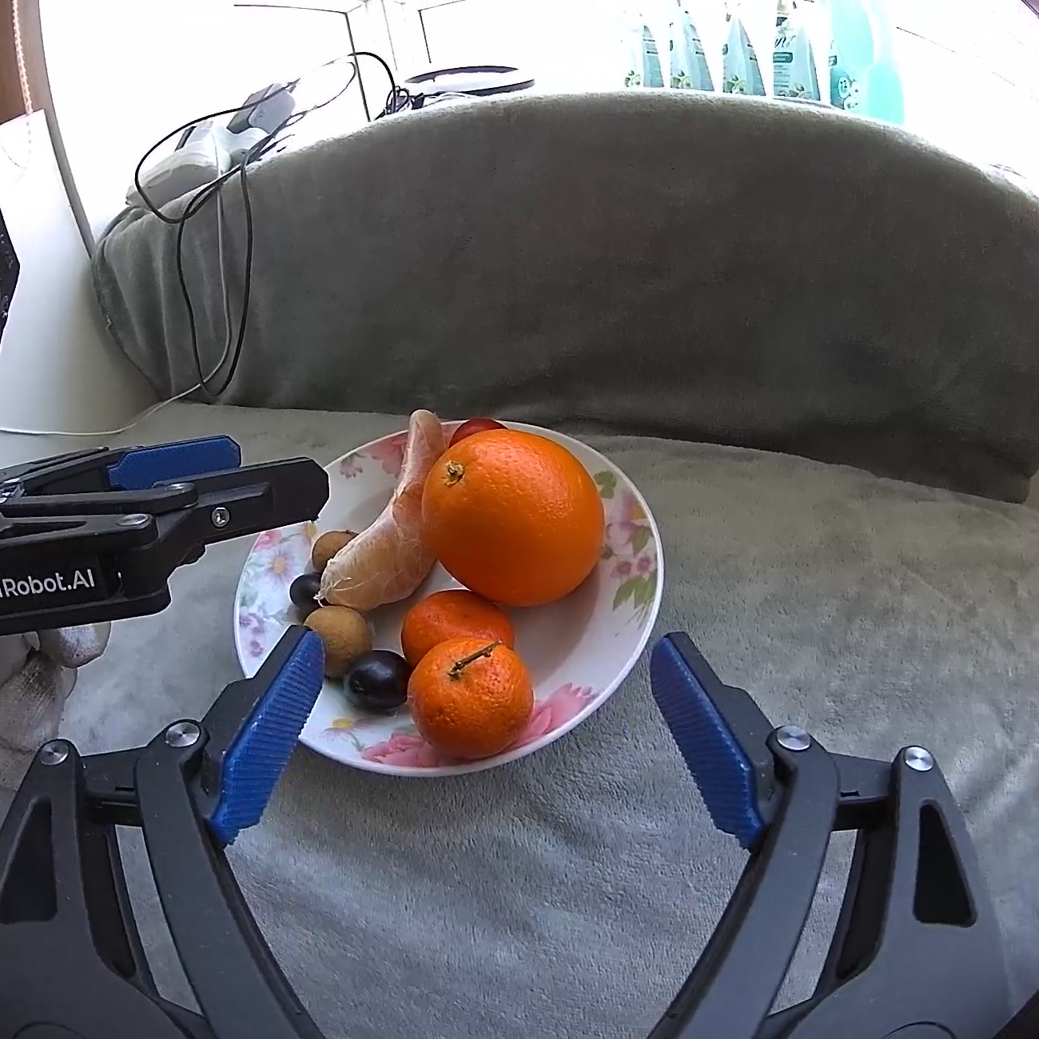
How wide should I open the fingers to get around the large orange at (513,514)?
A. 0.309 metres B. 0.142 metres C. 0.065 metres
C
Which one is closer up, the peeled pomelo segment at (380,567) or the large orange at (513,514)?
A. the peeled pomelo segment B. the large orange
B
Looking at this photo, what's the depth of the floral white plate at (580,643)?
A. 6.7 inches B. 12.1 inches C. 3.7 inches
A
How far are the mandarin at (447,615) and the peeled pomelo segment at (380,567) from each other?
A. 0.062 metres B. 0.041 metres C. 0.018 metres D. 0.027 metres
B
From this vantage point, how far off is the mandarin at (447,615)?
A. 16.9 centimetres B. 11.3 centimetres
A
